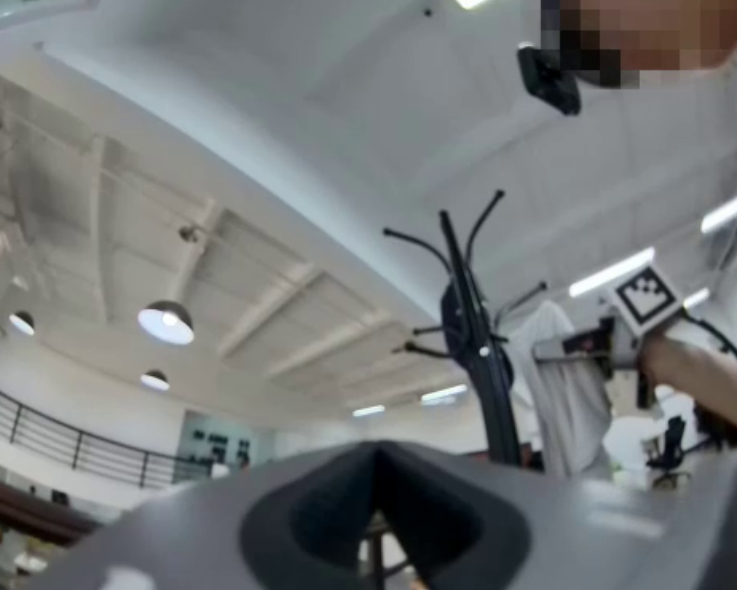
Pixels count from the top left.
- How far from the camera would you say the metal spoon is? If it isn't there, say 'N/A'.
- N/A
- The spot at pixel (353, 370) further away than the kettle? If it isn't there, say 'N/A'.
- N/A
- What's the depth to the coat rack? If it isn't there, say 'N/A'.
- 1.2 feet
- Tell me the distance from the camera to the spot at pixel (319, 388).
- 21.0 feet
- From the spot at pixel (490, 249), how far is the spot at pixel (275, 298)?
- 11.0 feet
